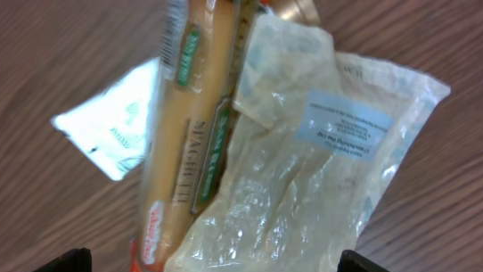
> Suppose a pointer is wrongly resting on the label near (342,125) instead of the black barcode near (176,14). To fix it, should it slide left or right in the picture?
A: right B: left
B: left
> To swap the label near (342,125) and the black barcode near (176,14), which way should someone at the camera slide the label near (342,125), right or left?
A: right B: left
B: left
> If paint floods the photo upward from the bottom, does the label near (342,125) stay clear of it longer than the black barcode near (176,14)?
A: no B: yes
A: no
